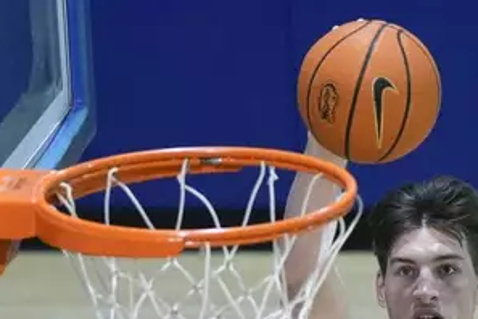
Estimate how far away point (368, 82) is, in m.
7.227
